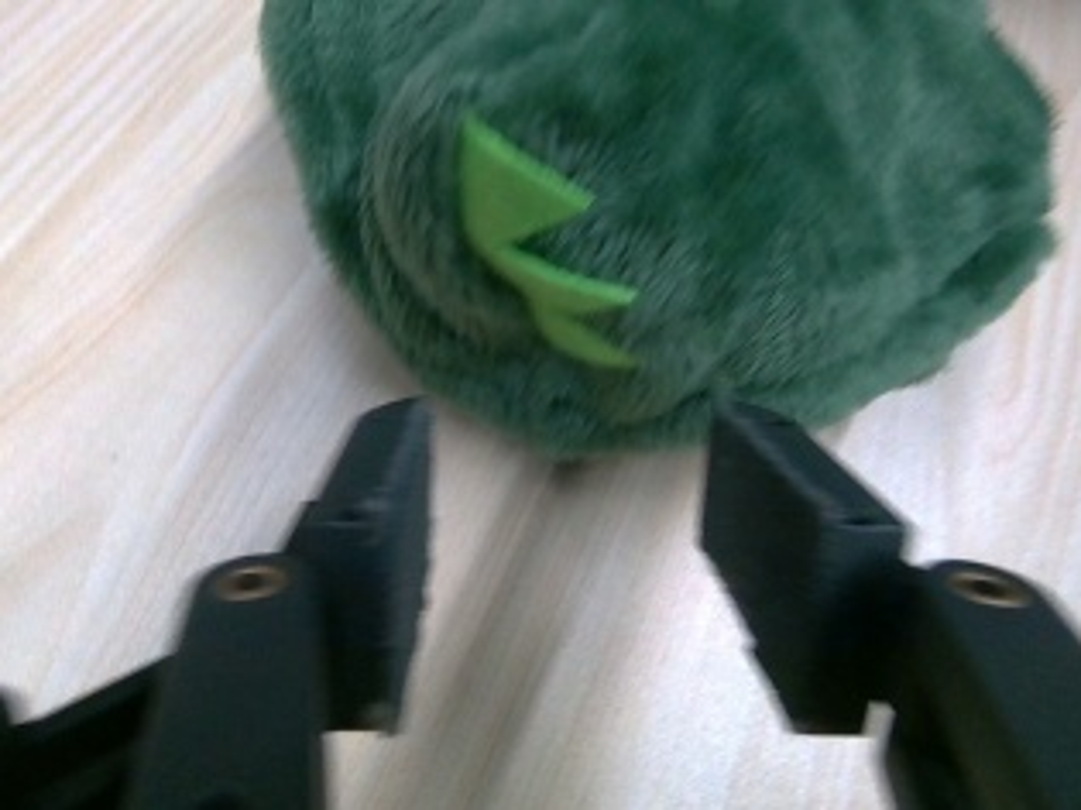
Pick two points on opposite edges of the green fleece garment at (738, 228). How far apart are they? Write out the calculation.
Real span ≈ 13.7 cm
Edge pixels: (314, 228), (1048, 228)
Span in the image = 1048 − 314 = 734 px
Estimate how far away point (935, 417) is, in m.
0.17
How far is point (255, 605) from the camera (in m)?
0.06
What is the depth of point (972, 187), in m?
0.13
